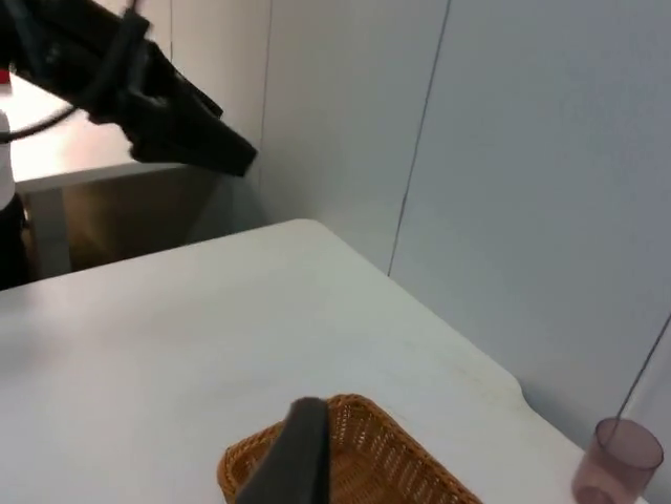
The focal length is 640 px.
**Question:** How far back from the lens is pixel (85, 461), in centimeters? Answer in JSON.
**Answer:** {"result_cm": 66.6}

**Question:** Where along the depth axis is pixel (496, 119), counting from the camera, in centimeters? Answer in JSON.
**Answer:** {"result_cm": 81.6}

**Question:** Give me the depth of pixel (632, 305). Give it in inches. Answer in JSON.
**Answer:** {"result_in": 28.4}

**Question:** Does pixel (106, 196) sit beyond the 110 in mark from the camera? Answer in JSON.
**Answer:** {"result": false}

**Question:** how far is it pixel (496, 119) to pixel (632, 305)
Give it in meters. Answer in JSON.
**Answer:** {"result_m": 0.280}

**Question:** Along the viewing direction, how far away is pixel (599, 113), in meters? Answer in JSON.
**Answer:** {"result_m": 0.703}

